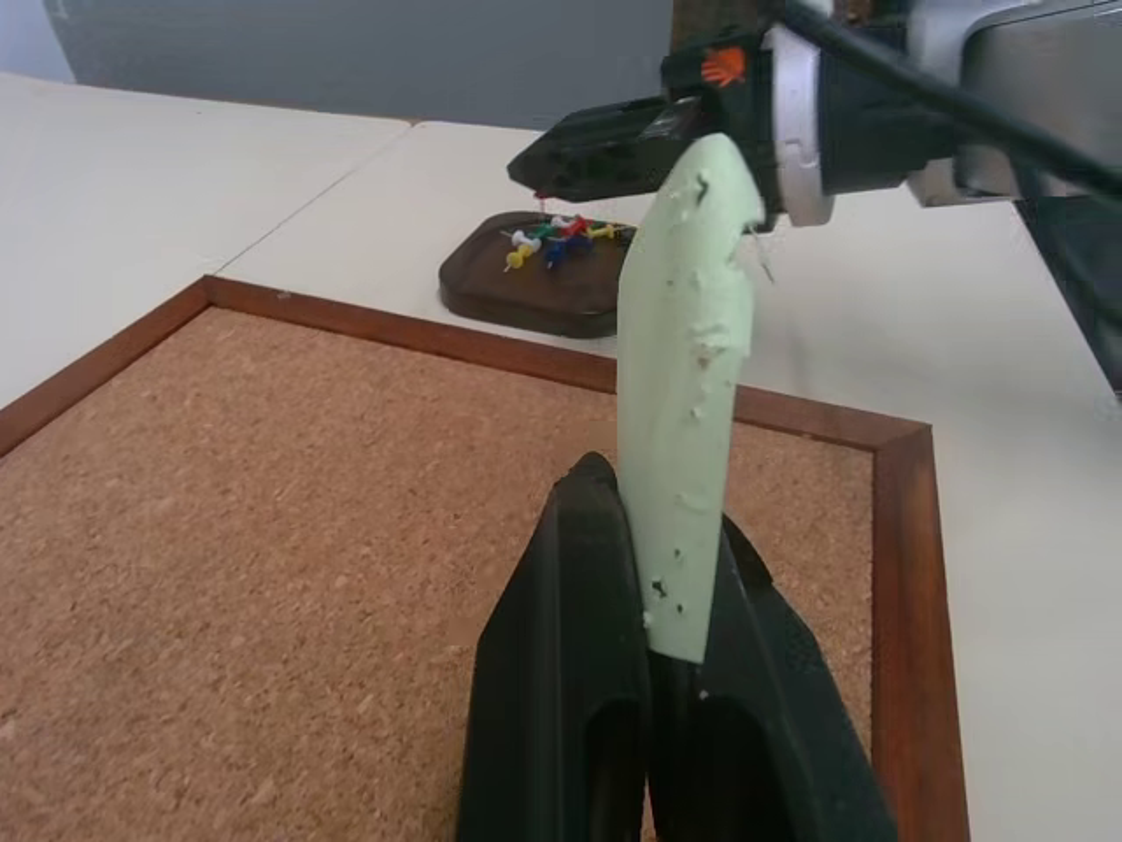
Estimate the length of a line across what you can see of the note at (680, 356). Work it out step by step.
True span ≈ 5.1 cm
Edges: (655, 651), (700, 139)
Apparent span = √((700 − 655)² + (651 − 139)²) = 514 px
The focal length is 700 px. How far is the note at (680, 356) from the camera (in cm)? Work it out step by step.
Distance from the camera = focal length × true span / apparent span = 700 × 5.1 / 514 = 6.9 cm
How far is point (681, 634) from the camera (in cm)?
6.1
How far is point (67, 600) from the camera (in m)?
0.174
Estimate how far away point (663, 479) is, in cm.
6.7
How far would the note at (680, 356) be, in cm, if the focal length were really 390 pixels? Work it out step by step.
Distance from the camera = focal length × true span / apparent span = 390 × 5.1 / 514 = 3.9 cm
